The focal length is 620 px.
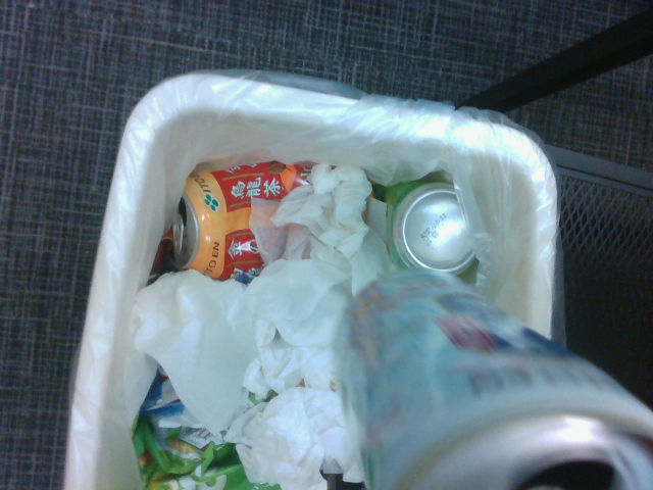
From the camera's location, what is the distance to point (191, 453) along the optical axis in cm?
39.1

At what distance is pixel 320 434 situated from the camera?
39.3 centimetres

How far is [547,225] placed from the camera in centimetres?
32.0

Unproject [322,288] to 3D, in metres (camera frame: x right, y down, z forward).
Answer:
(-0.003, 0.033, 0.403)

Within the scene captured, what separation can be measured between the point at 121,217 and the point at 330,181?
151 millimetres

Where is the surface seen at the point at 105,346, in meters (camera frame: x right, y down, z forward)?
(-0.101, 0.049, 0.283)

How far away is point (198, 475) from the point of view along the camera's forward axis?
39.3 centimetres

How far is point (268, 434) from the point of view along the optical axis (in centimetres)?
38.6

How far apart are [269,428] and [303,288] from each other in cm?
8.9

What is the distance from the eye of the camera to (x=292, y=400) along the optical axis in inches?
15.76

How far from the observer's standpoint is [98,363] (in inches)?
11.12

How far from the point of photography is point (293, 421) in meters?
0.392

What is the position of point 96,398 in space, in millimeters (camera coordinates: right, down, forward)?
(-105, 73, 284)

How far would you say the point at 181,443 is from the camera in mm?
392
